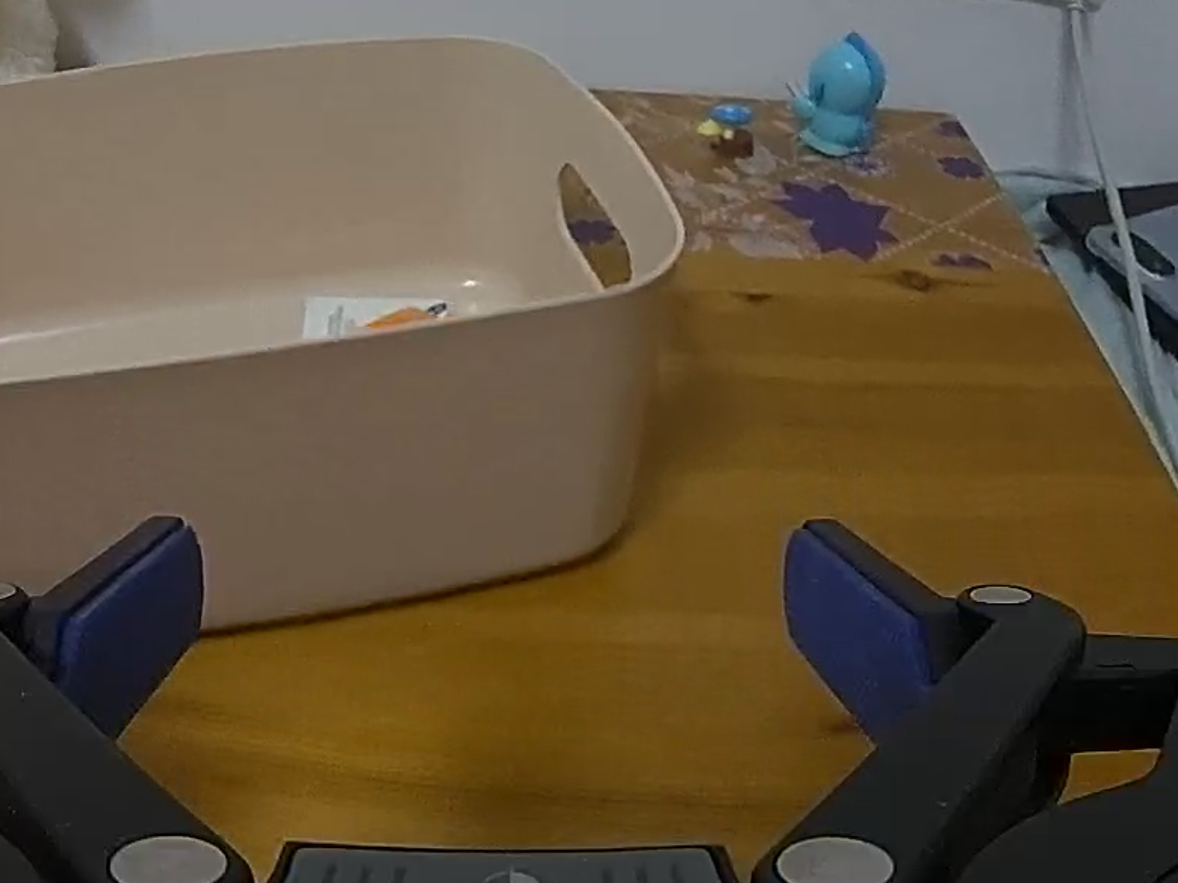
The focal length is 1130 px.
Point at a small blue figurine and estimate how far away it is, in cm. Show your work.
Pixel: (847, 77)
Edge pixels: (823, 153), (852, 34)
Apparent size = √((852 - 823)² + (153 - 34)²) = 122 px
Actual size ≈ 7.2 cm
Depth = focal length · actual size / apparent size = 1130 · 7.2 / 122 = 66.7 cm
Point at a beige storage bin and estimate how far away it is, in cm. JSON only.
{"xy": [91, 260], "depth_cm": 46.3}
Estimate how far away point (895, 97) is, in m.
0.712
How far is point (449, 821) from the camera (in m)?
0.289
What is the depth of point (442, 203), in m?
0.488
